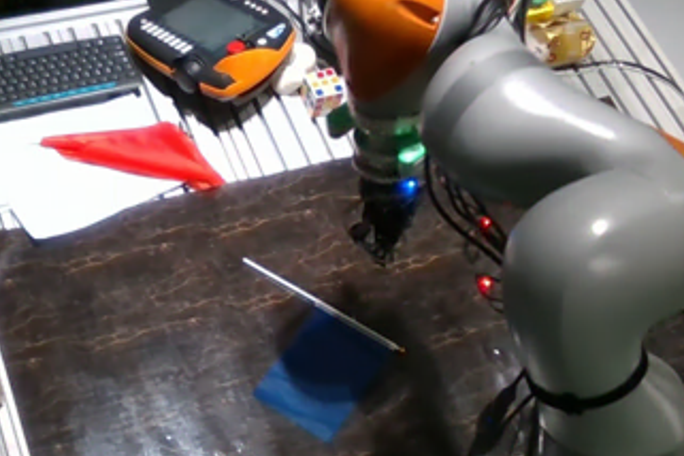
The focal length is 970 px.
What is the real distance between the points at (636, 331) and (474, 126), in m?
0.24
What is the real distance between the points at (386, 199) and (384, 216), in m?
0.04
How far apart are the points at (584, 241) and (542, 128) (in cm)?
15.5
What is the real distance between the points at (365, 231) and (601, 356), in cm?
50.9
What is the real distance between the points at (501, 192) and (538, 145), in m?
0.06
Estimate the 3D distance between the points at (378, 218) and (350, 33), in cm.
28.7
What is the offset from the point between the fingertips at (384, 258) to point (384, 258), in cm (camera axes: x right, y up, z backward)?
-0.3, -0.3, 2.3
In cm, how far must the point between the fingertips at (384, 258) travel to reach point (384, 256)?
2.6
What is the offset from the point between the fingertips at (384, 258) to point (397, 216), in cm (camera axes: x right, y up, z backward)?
0.6, 4.9, 7.0
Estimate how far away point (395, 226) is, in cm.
129.8
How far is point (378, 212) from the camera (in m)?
1.24
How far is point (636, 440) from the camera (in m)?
0.85
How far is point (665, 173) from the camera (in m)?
0.79
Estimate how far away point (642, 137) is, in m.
0.84
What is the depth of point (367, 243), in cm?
126.5
